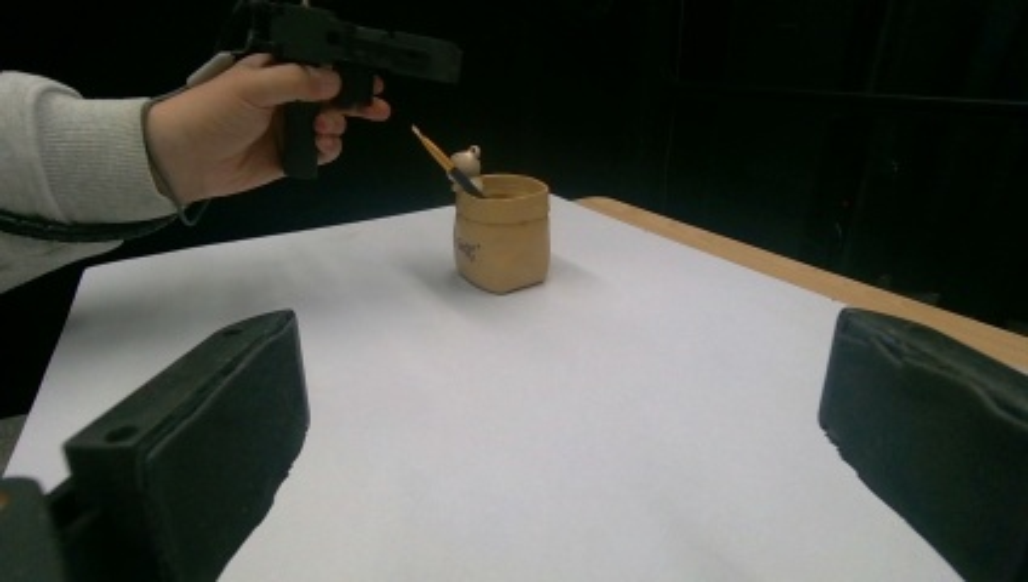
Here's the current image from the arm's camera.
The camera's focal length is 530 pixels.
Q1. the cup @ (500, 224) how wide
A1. approx. 75 mm

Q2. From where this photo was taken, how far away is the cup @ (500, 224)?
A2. approx. 391 mm

